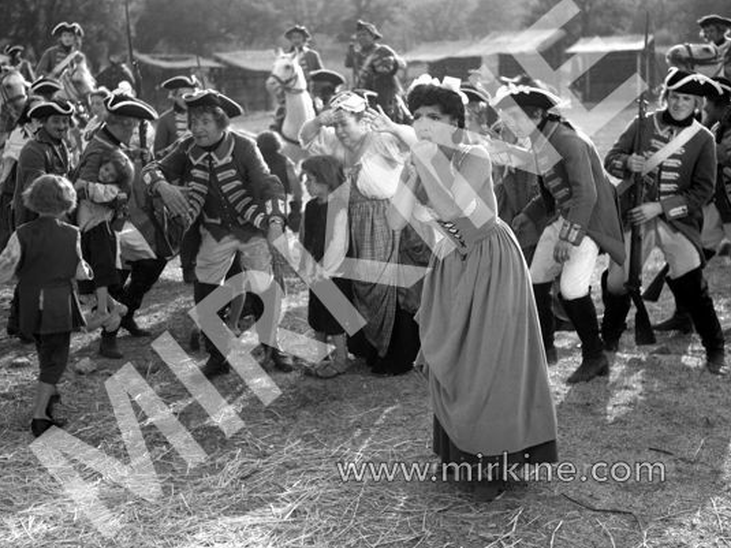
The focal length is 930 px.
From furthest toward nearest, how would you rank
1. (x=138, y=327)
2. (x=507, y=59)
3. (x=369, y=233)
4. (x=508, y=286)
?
(x=507, y=59)
(x=138, y=327)
(x=369, y=233)
(x=508, y=286)

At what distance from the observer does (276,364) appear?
628 cm

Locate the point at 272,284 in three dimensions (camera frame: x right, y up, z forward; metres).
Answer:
(-0.63, -0.07, 6.28)

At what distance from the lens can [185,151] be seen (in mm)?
6006

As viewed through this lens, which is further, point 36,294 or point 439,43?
point 439,43

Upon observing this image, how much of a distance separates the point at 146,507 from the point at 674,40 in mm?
33785

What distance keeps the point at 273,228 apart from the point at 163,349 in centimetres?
152

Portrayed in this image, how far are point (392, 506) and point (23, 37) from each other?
3493cm

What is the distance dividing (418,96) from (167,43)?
133 feet

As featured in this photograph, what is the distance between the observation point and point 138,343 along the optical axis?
6935mm

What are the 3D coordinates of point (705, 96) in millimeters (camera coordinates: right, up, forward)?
(2121, 1108, 5838)

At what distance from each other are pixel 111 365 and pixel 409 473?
2708mm

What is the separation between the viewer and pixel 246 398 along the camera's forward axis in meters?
5.75

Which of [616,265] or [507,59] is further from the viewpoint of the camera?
[507,59]

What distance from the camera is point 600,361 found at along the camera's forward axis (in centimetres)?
591

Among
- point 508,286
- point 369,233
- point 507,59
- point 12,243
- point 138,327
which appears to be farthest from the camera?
point 507,59

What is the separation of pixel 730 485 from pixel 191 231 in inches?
139

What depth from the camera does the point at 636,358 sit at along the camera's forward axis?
6405mm

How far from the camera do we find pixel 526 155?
20.3 feet

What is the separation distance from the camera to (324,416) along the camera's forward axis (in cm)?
545

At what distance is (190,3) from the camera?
42.7 m

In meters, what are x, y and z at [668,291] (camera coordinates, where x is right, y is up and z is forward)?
(2.65, -0.16, 8.17)

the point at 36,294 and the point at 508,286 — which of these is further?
the point at 36,294
